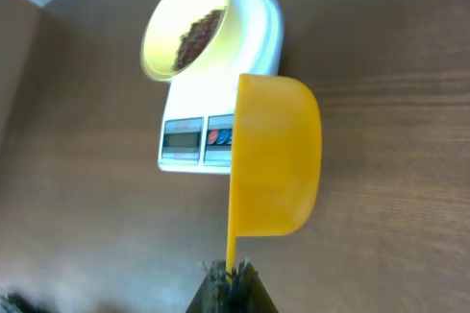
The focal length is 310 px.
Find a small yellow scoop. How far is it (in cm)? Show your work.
Pixel: (276, 126)
Edges: (272, 235), (280, 77)
Size in the image = sqrt((280 - 272)^2 + (235 - 77)^2) = 158 px
Real size ≈ 5.6 cm
Distance = focal length * real size / size in the image = 310 * 5.6 / 158 = 11.0 cm
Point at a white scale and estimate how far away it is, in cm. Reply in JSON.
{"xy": [199, 108], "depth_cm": 36.1}
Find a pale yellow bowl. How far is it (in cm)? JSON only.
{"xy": [185, 5], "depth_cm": 35.2}
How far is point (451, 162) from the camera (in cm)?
22.0
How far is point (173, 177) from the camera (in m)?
0.395
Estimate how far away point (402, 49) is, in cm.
26.1
